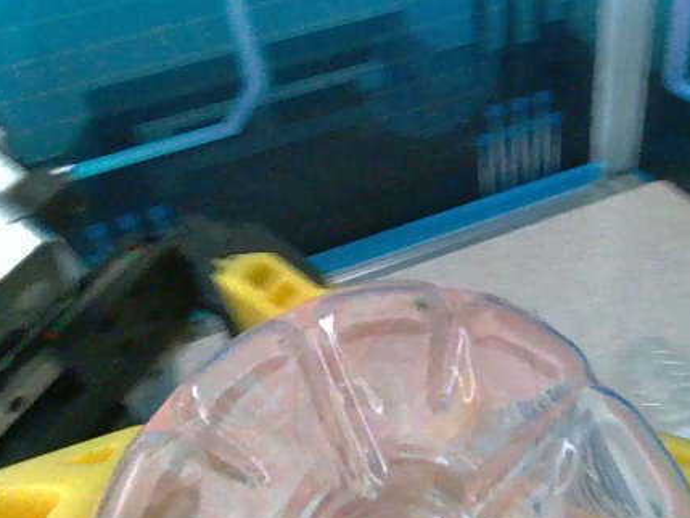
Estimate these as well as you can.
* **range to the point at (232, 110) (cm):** 74
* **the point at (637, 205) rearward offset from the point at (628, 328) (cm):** 16
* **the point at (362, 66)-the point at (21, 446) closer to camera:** point at (21, 446)
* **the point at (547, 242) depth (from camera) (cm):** 81
